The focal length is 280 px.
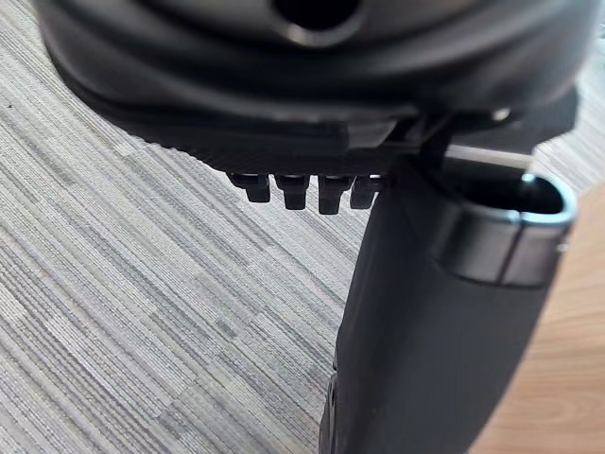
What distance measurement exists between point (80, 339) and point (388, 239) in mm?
604

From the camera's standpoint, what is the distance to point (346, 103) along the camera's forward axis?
44 mm

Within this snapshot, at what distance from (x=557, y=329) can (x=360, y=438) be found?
34.7cm

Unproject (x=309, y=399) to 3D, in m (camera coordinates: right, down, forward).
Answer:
(-0.009, 0.300, 0.537)

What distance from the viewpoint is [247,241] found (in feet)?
2.102

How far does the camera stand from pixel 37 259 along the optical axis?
49.7cm

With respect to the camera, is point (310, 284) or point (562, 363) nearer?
point (562, 363)

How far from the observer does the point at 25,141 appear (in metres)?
0.579

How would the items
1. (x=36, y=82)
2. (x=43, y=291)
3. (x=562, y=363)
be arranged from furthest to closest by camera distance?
(x=36, y=82)
(x=43, y=291)
(x=562, y=363)

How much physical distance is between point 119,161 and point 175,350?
1.417 ft

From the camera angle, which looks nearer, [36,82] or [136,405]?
[136,405]

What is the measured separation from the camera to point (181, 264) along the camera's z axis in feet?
1.882

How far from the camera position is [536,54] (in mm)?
39

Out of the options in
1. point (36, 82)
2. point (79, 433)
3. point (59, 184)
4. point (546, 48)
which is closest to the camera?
point (546, 48)

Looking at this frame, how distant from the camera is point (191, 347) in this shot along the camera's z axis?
1.694 feet

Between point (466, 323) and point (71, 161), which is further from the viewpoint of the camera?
point (71, 161)

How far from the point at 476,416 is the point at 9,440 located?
63.2 cm

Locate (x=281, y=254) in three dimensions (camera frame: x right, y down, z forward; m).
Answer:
(-0.077, 0.031, 0.654)

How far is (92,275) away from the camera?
51.4 cm

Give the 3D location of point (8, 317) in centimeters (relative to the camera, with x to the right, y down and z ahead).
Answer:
(-49.7, 12.3, 44.9)

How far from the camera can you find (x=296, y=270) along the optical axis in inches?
25.53

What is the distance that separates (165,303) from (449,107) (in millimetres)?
592

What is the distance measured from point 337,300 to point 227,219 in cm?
31.5
